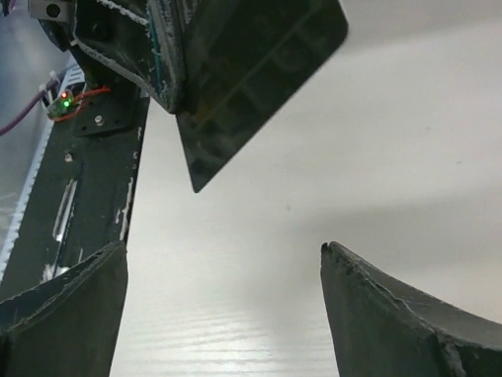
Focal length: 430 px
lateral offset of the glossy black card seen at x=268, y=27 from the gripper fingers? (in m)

0.012 right

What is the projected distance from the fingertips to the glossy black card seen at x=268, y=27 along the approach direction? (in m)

0.018

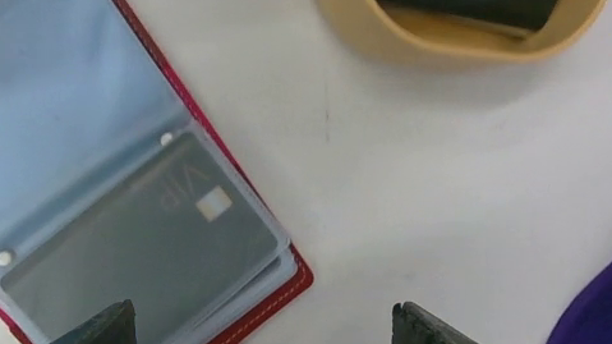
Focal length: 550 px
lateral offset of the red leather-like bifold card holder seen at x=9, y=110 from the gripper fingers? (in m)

0.084 left

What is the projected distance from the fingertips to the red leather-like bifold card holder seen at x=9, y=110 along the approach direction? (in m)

0.069

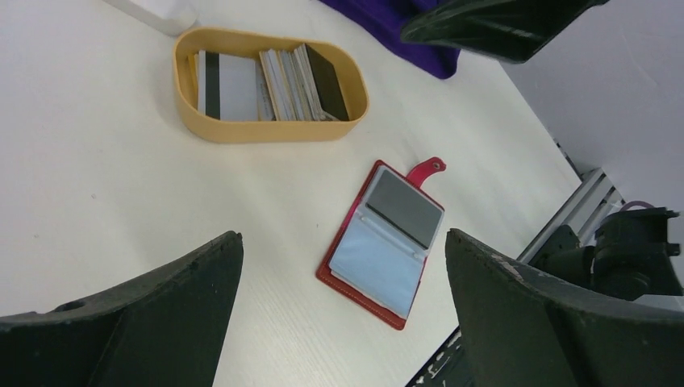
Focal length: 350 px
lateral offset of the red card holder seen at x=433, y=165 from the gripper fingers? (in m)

0.102 right

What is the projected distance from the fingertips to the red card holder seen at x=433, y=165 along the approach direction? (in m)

0.201

